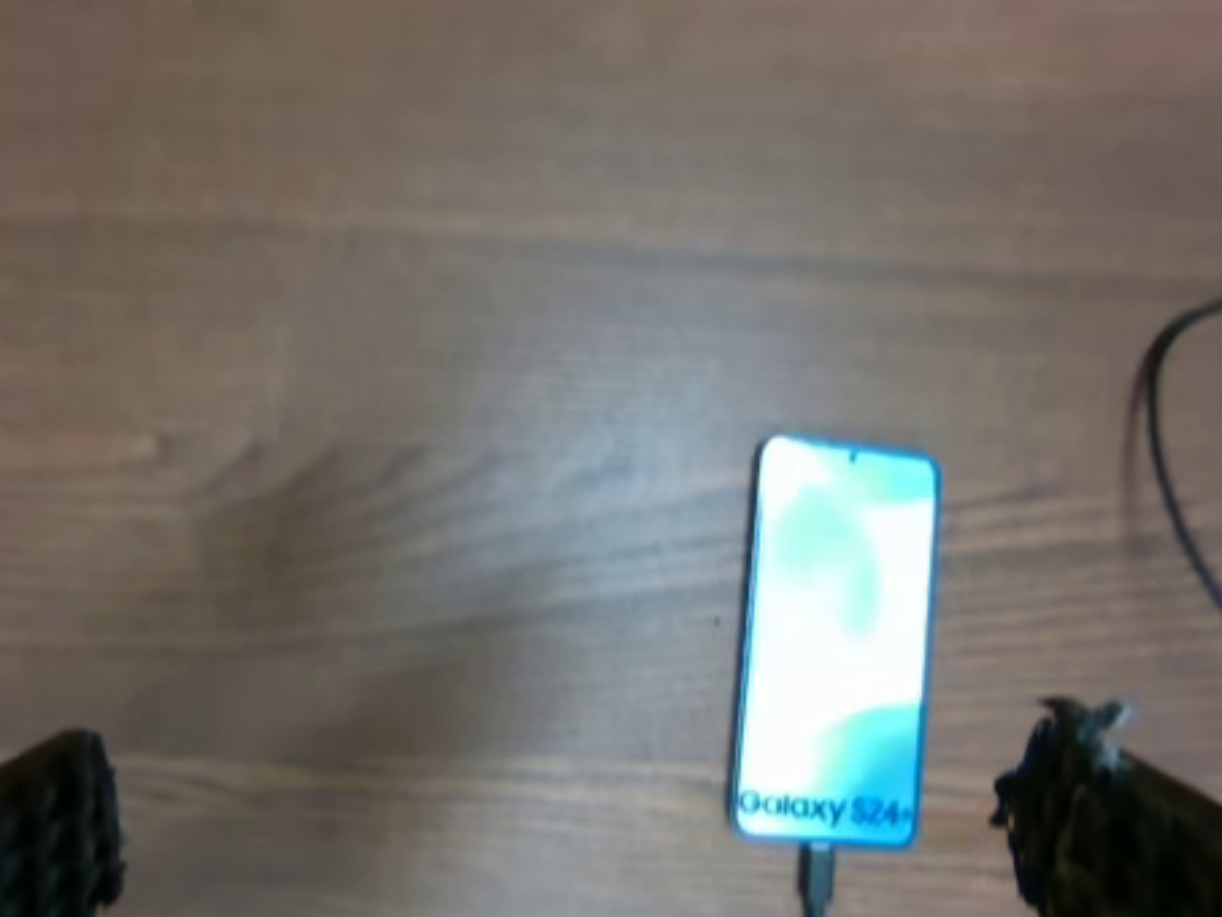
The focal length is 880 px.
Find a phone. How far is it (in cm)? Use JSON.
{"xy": [847, 496], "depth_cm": 35.6}
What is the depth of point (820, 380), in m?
0.37
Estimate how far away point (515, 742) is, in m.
0.34
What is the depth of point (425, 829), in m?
0.34
